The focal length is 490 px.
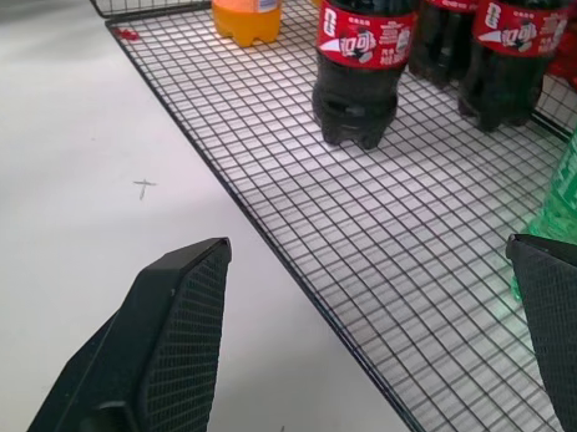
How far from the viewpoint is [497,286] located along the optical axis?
0.877 ft

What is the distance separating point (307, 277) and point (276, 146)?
0.394 feet

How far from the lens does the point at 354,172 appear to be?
1.098 ft

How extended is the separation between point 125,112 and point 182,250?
0.30 meters

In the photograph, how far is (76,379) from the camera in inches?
2.53

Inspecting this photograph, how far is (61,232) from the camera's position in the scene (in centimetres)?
28.1

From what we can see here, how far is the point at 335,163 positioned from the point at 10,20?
343mm

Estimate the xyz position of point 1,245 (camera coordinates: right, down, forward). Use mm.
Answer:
(-153, 16, 272)

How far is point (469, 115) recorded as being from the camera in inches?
15.47

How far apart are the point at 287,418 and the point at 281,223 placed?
4.71 inches

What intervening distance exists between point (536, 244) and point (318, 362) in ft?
0.51

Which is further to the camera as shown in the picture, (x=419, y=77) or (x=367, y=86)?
(x=419, y=77)

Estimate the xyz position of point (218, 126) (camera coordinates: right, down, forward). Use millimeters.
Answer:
(-50, -66, 363)

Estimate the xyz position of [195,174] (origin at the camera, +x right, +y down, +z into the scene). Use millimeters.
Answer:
(-60, -27, 323)

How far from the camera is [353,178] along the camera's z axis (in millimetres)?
330

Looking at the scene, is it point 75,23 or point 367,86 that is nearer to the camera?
point 367,86

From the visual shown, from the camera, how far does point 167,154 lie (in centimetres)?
33.6

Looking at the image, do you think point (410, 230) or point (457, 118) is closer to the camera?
point (410, 230)

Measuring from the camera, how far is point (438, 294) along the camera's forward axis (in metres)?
0.26

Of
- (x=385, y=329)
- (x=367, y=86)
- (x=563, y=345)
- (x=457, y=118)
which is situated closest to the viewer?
(x=563, y=345)

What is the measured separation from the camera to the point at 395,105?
33.7cm

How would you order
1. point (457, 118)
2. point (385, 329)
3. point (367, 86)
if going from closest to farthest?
point (385, 329), point (367, 86), point (457, 118)

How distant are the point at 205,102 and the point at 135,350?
1.104 feet
